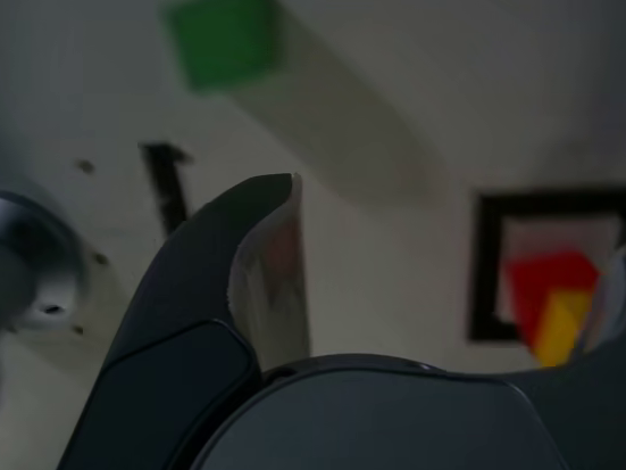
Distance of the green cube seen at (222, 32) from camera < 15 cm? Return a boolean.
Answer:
false
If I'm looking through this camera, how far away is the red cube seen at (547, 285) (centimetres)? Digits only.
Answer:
24.8
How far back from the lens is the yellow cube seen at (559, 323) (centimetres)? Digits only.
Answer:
22.9
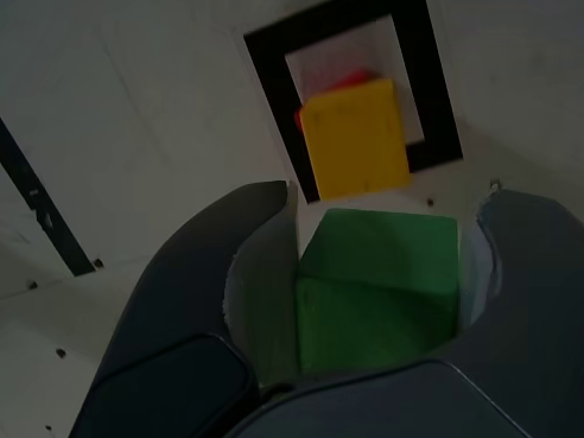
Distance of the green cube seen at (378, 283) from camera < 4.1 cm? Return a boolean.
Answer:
false
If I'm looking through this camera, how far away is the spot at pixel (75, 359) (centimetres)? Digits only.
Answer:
38.6
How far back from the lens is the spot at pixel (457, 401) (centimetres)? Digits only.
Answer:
5.6
